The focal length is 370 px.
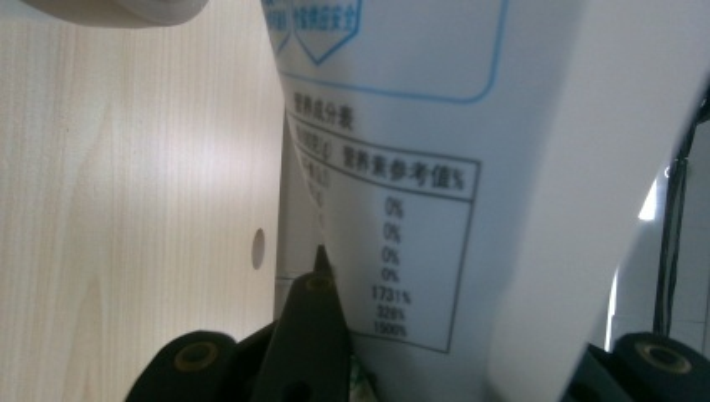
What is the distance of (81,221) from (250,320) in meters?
0.280

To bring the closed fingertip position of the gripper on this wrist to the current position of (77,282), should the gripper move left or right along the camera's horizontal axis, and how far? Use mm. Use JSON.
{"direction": "left", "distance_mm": 134}

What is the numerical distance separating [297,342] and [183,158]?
0.728 ft

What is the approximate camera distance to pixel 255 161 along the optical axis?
400 millimetres

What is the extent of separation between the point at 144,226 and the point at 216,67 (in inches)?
5.89

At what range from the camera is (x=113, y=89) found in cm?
18.0

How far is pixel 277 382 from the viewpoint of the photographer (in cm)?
5.7

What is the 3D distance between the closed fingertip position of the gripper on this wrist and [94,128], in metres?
0.149

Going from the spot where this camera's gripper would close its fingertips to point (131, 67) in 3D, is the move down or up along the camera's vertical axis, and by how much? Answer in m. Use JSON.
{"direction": "up", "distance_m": 0.078}

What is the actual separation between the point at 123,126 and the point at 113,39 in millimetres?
42

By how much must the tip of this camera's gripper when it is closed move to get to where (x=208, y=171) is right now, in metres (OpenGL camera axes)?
(-0.125, 0.030, -0.178)

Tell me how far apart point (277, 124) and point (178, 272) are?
0.874 feet

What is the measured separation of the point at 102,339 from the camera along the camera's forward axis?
181 millimetres

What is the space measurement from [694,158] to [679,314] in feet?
2.110

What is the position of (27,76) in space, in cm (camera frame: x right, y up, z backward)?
(-12.3, 4.7, -13.6)

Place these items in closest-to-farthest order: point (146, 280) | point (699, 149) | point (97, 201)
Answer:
point (97, 201) → point (146, 280) → point (699, 149)

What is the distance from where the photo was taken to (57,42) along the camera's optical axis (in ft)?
0.488

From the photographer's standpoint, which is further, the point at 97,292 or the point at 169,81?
the point at 169,81

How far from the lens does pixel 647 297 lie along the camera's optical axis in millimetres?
1506

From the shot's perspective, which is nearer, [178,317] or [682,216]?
[178,317]

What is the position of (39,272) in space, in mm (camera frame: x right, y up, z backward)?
(-126, -29, -144)

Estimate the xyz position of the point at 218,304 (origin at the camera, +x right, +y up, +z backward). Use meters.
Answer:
(-0.120, -0.091, -0.320)

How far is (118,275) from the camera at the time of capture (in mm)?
190

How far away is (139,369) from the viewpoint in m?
0.212

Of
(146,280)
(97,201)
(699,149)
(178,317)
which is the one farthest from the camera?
(699,149)

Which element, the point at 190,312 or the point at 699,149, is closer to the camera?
the point at 190,312

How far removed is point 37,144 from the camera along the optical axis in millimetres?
141
